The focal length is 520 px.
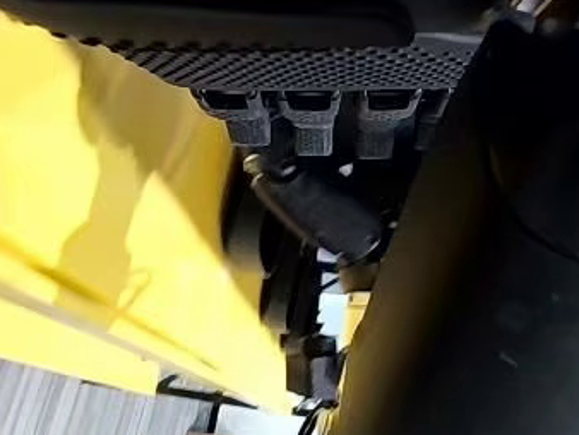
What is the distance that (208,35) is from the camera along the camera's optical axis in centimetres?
5.8

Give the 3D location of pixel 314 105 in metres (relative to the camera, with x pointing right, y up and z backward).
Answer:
(0.006, 0.026, -0.122)

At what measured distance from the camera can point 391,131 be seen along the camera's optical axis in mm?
137

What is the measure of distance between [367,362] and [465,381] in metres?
0.015

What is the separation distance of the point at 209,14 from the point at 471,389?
0.162 ft

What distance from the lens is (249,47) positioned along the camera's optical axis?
60 millimetres

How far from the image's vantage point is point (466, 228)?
52mm

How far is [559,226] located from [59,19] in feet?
0.188

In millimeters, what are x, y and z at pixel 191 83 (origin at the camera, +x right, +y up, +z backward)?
(-18, 25, -99)

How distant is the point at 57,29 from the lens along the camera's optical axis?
0.066 m

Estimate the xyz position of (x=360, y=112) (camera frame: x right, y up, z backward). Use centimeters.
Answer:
(1.8, 2.6, -13.0)

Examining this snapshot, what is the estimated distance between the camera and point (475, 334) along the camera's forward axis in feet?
0.178

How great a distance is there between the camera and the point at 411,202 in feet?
0.206

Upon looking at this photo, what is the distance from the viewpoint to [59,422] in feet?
4.303

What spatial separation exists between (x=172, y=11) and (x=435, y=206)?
0.114ft

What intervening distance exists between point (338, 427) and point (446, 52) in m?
0.057

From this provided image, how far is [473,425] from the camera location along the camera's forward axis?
0.059 meters
